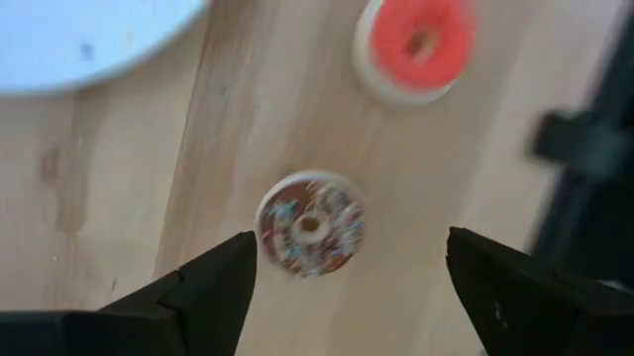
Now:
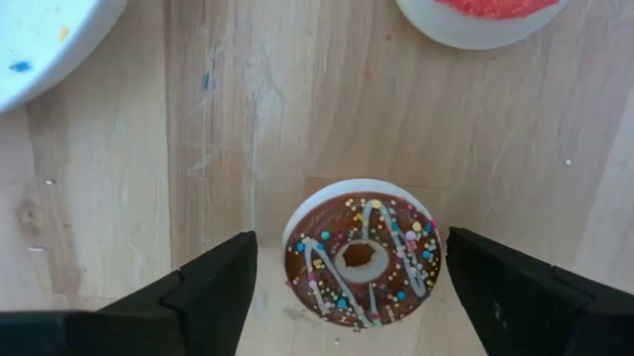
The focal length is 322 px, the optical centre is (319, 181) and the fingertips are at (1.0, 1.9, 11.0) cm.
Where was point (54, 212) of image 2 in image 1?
[77, 164]
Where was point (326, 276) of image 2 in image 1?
[286, 232]
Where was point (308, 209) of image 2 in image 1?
[281, 186]
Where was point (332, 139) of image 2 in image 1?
[304, 142]
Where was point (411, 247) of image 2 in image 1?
[346, 220]
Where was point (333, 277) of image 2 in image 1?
[291, 235]
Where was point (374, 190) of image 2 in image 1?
[329, 176]
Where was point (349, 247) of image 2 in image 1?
[304, 218]
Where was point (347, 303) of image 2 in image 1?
[299, 250]
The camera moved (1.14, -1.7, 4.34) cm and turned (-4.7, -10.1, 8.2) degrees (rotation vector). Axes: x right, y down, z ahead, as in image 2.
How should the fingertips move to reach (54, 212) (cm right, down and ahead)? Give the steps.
Same point in image 1: (77, 164)
Lens distortion: small
Without the rotation = (77, 164) rotated by (4.7, 10.1, -8.2) degrees = (154, 168)
Parallax in x = 154 - 54 = 100 px
Pixels from centre = 154 - 319 = -165 px
Depth = (focal length * move right - pixels from centre * move ahead) / parallax = (322 * 1.14 - (-165) * 4.34) / 100 = (367.08 - (-716.1)) / 100 = 1083.18 / 100 = 10.8 cm
Right of the camera = (x - centre x) * depth / focal length = (54 - 319) * 10.8 / 322 = -8.9 cm
Down from the camera = (y - centre y) * depth / focal length = (212 - 181) * 10.8 / 322 = 1.0 cm
From the fingertips = (right, down, depth) - fingertips = (-8.9, 1.0, 10.8) - (1.0, 1.9, 11.0) = (-9.9, -0.9, -0.2) cm
Would closing now pinch that exact spot? no
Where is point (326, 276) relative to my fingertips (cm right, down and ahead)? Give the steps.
Same point in image 1: (286, 232)
Lens distortion: small
Without the rotation = (286, 232) rotated by (4.7, 10.1, -8.2) degrees = (348, 205)
Parallax in y = 205 - 276 = -71 px
Pixels from centre = 205 - 181 = 24 px
Depth = (focal length * move down - pixels from centre * move ahead) / parallax = (322 * (-1.7) - 24 * 4.34) / (-71) = (-547.4 - 104.16) / (-71) = -651.56 / (-71) = 9.2 cm
Right of the camera = (x - centre x) * depth / focal length = (326 - 319) * 9.2 / 322 = 0.2 cm
Down from the camera = (y - centre y) * depth / focal length = (276 - 181) * 9.2 / 322 = 2.7 cm
From the fingertips = (right, down, depth) - fingertips = (0.2, 2.7, 9.2) - (1.0, 1.9, 11.0) = (-0.8, 0.8, -1.8) cm
Would closing now pinch that exact spot? yes
